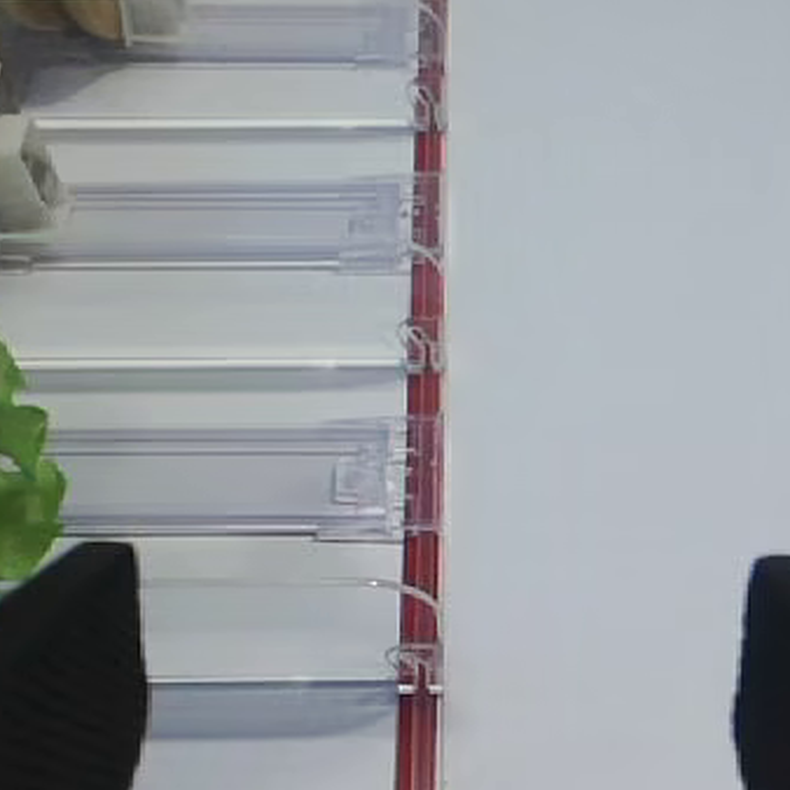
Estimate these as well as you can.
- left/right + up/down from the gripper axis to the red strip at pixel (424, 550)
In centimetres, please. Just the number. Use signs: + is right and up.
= (-0.8, -9.8)
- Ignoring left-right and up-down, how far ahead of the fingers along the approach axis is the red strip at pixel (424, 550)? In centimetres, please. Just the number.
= 17.7
